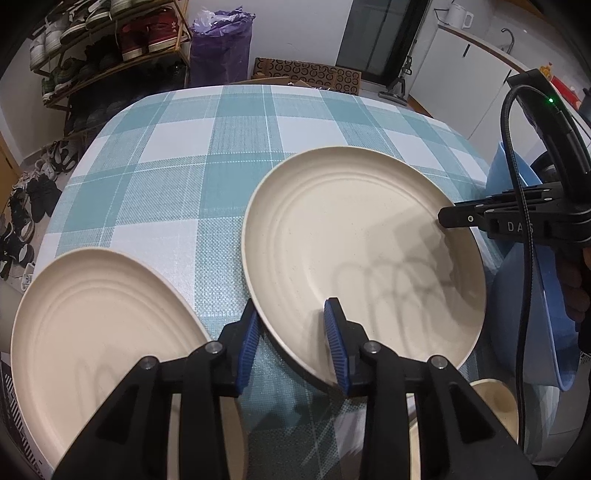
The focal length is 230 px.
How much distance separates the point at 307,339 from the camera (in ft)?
0.399

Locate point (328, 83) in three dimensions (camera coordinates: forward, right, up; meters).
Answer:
(0.819, 0.156, 0.723)

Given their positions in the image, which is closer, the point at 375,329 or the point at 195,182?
the point at 375,329

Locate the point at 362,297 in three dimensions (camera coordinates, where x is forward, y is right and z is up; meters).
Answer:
(0.145, 0.046, -0.035)

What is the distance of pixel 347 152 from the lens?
0.584 ft

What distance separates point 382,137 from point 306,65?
31.59 inches

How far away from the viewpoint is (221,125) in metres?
0.219

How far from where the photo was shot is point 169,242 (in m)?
0.145

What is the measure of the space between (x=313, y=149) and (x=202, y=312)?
0.468 feet

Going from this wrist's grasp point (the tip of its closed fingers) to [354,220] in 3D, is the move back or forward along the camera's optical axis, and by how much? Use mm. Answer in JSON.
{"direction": "forward", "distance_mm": 41}

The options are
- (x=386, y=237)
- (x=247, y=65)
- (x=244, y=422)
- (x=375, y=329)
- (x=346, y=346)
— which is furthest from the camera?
(x=247, y=65)

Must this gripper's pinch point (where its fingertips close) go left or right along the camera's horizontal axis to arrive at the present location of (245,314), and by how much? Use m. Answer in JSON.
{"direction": "left", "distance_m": 0.023}

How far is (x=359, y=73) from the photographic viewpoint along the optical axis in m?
0.812

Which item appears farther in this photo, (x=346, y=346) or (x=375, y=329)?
(x=375, y=329)

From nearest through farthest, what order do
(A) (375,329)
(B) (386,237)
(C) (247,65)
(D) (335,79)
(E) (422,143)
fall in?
(A) (375,329)
(B) (386,237)
(E) (422,143)
(C) (247,65)
(D) (335,79)

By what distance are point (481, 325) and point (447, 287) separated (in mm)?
45

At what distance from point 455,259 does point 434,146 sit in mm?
226

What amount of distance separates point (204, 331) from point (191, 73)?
2.586 feet

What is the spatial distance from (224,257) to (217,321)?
0.043 metres

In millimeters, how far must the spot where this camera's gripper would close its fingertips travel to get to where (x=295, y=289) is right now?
10

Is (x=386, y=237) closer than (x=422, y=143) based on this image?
Yes

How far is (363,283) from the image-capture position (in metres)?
0.151

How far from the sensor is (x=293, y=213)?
0.524 ft

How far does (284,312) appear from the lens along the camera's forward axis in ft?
0.411

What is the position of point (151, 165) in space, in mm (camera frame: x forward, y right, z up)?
(178, -138, 77)

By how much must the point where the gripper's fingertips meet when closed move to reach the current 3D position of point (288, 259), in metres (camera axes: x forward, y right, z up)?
(0.014, -0.003, 0.026)

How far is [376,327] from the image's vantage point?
0.442 ft
